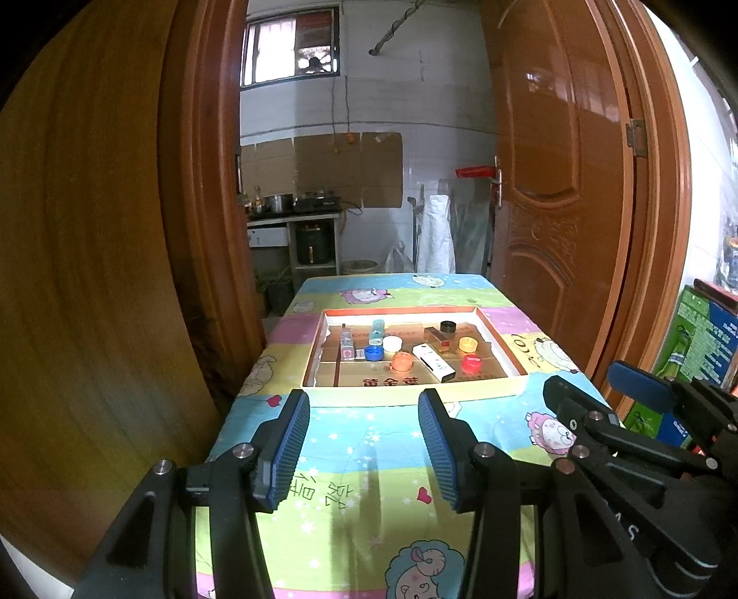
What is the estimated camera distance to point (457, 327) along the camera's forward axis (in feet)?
1.672

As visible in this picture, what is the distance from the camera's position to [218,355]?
0.353 metres

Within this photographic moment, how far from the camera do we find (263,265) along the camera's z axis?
2066 millimetres

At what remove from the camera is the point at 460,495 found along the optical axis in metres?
0.063

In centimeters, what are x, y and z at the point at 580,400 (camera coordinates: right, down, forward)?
(9.8, 3.5, 9.8)

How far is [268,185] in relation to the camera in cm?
208.7

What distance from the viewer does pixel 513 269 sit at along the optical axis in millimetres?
1089

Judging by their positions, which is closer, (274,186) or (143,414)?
(143,414)

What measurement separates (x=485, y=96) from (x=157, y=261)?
9.157 feet

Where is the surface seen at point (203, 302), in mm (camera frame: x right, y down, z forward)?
(-215, -26, 329)

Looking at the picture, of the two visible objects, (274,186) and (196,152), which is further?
(274,186)

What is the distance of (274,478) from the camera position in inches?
2.80

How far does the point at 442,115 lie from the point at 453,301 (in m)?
2.139

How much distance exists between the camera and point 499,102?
0.893 meters

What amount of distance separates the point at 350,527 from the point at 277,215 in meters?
1.906

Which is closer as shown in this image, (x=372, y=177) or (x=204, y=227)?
(x=204, y=227)

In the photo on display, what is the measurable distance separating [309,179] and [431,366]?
2172mm

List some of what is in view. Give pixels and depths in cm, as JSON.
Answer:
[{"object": "white rectangular box", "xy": [433, 362], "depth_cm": 39.5}, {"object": "bright cartoon tablecloth", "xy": [370, 483], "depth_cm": 24.3}, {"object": "brown block", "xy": [439, 337], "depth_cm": 44.1}, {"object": "shallow cardboard tray", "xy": [502, 351], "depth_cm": 40.9}]
